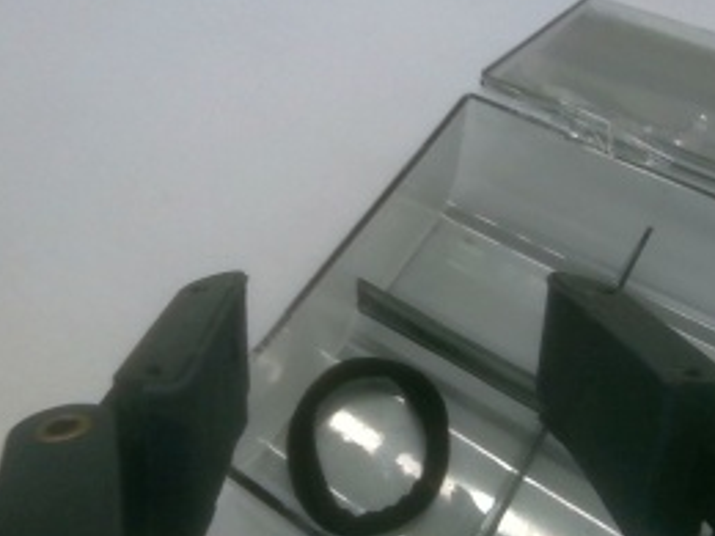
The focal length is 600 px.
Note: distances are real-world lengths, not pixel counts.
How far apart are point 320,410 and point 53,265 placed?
10.7 centimetres

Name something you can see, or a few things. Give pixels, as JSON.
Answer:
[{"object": "black ring-shaped band", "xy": [369, 446]}, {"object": "clear smoky plastic box", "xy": [642, 287]}]

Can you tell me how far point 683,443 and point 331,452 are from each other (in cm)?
10.4

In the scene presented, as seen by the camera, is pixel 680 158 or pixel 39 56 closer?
pixel 680 158

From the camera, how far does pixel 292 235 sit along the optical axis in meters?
0.202

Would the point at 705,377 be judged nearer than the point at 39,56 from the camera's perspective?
Yes

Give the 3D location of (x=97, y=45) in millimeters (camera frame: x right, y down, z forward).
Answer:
(-115, -99, 263)

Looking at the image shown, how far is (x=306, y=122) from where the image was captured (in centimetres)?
23.1

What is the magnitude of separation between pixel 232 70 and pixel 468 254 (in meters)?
0.130

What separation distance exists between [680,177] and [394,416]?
97mm

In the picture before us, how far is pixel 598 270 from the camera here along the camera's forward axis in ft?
0.619

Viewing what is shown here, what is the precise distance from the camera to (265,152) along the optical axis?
0.223m

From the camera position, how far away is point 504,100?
0.171 meters

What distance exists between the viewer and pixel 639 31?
0.250m

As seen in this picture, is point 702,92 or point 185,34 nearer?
point 702,92

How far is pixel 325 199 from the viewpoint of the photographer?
210 millimetres

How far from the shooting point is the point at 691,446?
70 mm

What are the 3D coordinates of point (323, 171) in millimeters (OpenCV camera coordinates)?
(-13, -35, 217)
